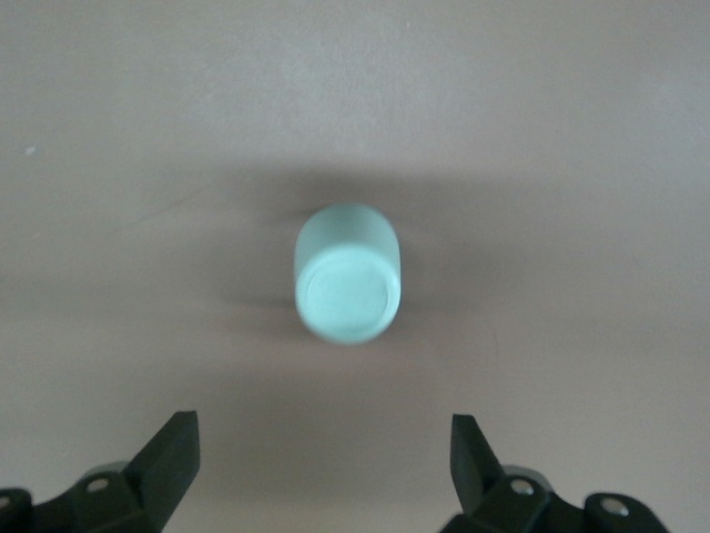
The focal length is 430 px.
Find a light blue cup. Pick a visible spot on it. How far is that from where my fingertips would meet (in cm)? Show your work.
Where the fingertips would meet: at (329, 424), depth ≈ 16.4 cm
Light blue cup: at (346, 261), depth ≈ 22.8 cm
Forward = object depth − fingertip depth = 22.8 − 16.4 = 6.4 cm
Right of the fingertips ≈ 0.5 cm
Down from the fingertips ≈ -6.3 cm
Distance = √(forward² + right² + down²) = √(6.4² + 0.5² + (-6.3)²) = 9.0 cm
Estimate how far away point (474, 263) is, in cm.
31.7
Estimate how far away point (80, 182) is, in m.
0.288
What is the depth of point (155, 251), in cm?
30.4
